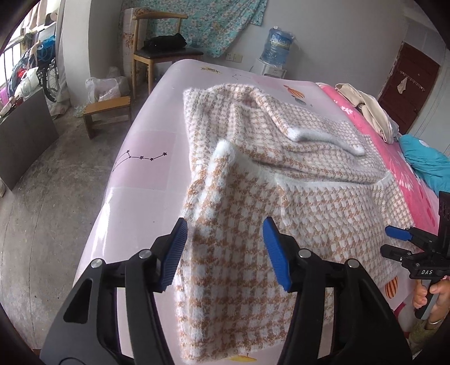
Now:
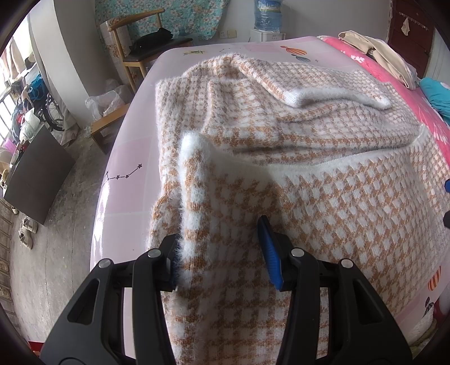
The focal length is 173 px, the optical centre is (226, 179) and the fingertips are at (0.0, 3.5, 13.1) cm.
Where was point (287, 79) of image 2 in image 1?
[290, 119]
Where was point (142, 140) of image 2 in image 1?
[165, 133]
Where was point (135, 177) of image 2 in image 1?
[159, 162]
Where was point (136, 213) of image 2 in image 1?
[158, 191]
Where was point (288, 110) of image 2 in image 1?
[288, 142]
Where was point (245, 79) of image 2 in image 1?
[260, 110]
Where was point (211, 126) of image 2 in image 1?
[237, 139]
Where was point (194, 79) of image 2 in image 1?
[219, 97]
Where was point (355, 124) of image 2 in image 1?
[334, 161]
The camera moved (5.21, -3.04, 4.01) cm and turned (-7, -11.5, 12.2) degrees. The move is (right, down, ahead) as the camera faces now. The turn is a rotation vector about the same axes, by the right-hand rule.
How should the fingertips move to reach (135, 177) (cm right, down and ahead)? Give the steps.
In image 1: (159, 162)
Lens distortion: too large to triangulate
Depth by eye ≈ 16.8 cm
Right of the camera ≈ -9.7 cm
Down from the camera ≈ -0.2 cm
From the fingertips = (right, down, depth) - fingertips = (-9.7, -0.2, 16.8) - (0.0, 3.5, 13.1) = (-9.7, -3.7, 3.7) cm
Between the fingers? no
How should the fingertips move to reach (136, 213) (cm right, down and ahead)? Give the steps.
In image 1: (158, 191)
Lens distortion: too large to triangulate
Depth by eye ≈ 14.7 cm
Right of the camera ≈ -8.5 cm
Down from the camera ≈ 3.3 cm
From the fingertips = (right, down, depth) - fingertips = (-8.5, 3.3, 14.7) - (0.0, 3.5, 13.1) = (-8.5, -0.2, 1.6) cm
Between the fingers? no
